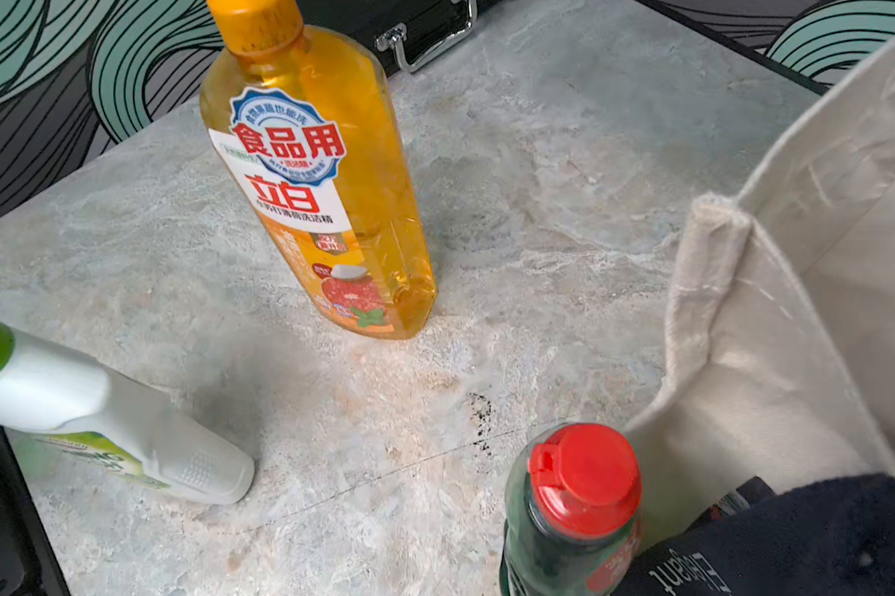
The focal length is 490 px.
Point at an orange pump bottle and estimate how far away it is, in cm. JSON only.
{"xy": [293, 98], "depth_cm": 21.0}
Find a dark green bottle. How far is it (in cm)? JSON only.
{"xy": [575, 478], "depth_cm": 13.2}
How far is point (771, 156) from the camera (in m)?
0.125
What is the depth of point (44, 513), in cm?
35.3
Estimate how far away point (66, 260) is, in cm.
45.5
